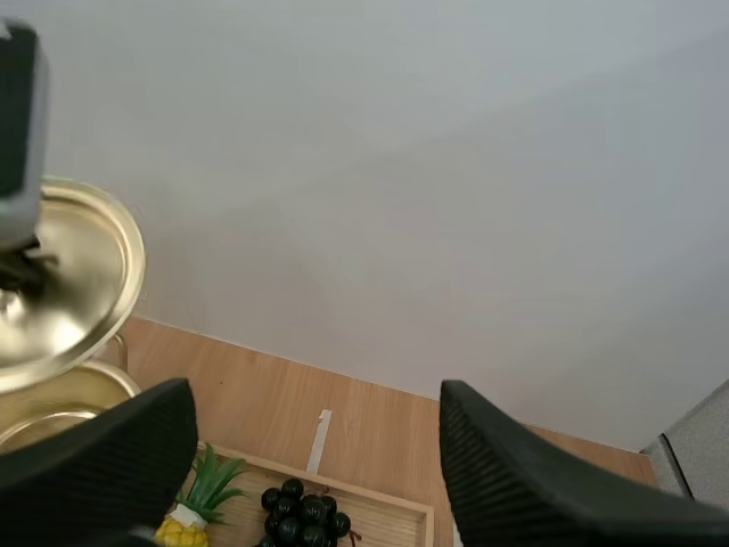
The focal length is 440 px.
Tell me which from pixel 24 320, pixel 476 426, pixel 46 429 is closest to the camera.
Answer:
pixel 476 426

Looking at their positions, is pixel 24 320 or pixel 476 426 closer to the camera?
pixel 476 426

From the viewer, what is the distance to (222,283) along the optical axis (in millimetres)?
508

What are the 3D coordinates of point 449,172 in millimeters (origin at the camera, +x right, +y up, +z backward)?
(71, 92, -384)

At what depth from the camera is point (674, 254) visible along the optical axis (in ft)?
1.316

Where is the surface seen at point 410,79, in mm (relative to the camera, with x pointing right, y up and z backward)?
(34, 155, -342)

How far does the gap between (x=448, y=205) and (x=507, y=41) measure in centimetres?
13.9

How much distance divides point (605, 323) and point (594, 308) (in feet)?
0.086

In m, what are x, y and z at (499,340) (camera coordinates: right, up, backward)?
(0.149, -0.070, -0.498)

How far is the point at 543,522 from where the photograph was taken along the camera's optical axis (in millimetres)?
61

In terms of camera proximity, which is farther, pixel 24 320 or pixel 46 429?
pixel 46 429

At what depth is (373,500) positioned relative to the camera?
17.44 inches

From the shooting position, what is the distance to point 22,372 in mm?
282

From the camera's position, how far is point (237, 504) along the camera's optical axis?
421mm

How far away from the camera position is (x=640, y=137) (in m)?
0.342

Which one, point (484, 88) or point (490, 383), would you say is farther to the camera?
point (490, 383)

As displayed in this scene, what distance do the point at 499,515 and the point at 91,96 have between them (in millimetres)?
461

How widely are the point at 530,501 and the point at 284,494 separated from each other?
1.296 ft

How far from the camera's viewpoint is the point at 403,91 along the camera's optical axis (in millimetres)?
348

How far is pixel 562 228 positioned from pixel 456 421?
13.73 inches

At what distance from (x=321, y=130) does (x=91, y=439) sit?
339 mm

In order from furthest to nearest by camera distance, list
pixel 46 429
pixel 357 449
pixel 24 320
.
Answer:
pixel 357 449 → pixel 46 429 → pixel 24 320

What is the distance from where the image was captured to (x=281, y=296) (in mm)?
507
